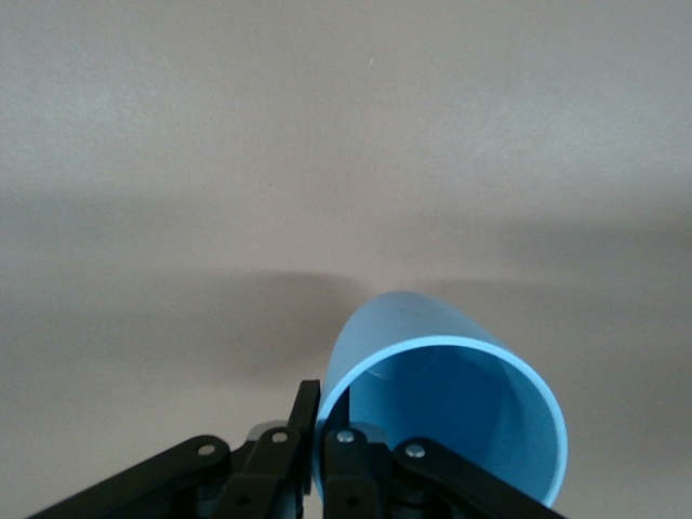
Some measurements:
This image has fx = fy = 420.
1. Camera-to-surface at (362, 322) range (centimeters)? Digits only.
17.9
2. Need depth of the blue cup located at (454, 415) from the camera. (in centimeters) Digits only.
19.1
3. Find the depth of the surface at (273, 17). (in centimeters) Digits only.
23.6
4. Guess how far the surface at (483, 165) is from the lens. (in centimeters) Digits only.
26.2
5. Work out whether the surface at (50, 476) or the surface at (513, 368) is the more distant one.
surface at (50, 476)
6. Which sits closer to the camera, the surface at (577, 348) or the surface at (401, 88), in this frame?
surface at (401, 88)
7. What is the distance between the blue cup located at (454, 415) and the surface at (513, 368), measured point to point (centimeters)? Digits only.
5.5
